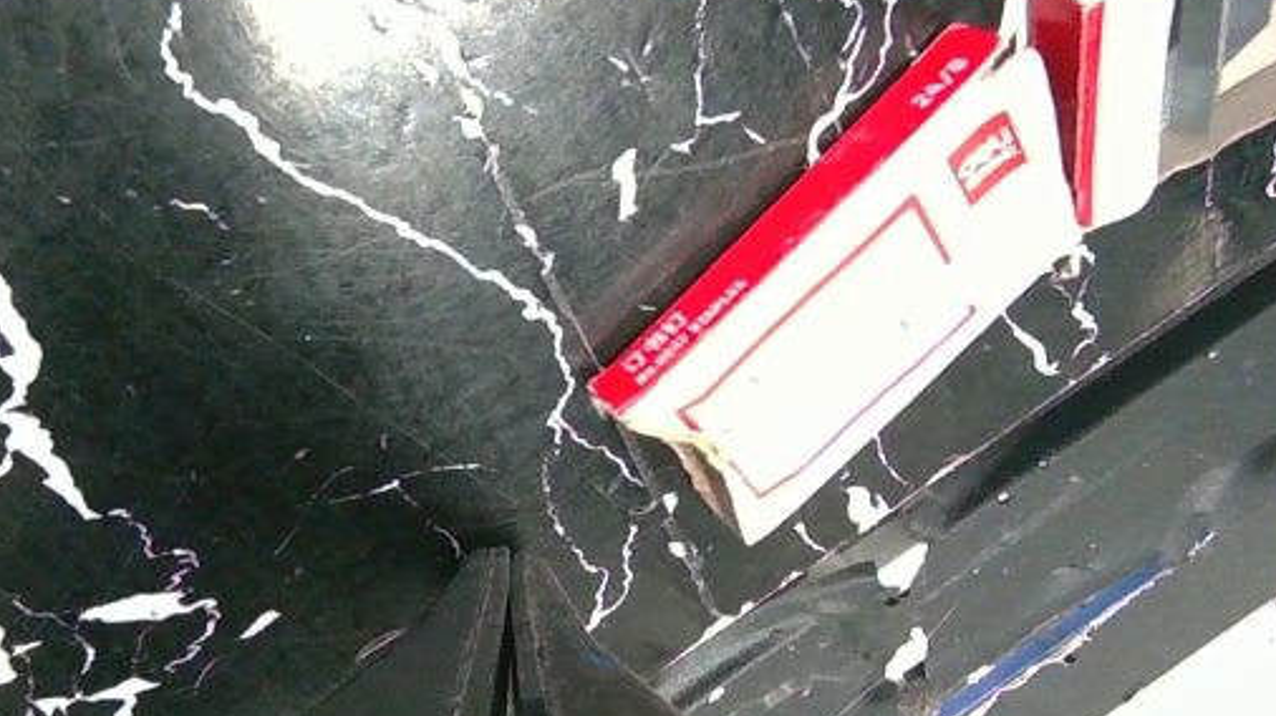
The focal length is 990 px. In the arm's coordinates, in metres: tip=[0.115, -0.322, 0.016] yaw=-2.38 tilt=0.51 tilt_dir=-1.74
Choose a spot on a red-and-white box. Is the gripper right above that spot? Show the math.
Red-and-white box: at (830, 313)
Where the gripper would land: (506, 574)
Error right in the picture ≈ 0.042 m
Error up in the picture ≈ 0.041 m
Picture right, in the arm's axes = (cos(yaw), sin(yaw)) = (cos(-2.38), sin(-2.38)) = (-0.724, -0.690)
Picture up, in the arm's axes = (-sin(yaw), cos(yaw)) = (0.690, -0.724)
Move = error right × picture right + error up × picture up = 0.042 × (-0.724, -0.690) + 0.041 × (0.690, -0.724) = (-0.002, -0.059) m
Target = tip + move = (0.115, -0.322) + (-0.002, -0.059) = (0.113, -0.381) m
Distance to move = √((-0.002)² + (-0.059)²) = 0.059 m
Lined up (within 0.02 m)? 0.059 ≥ 0.02, so no
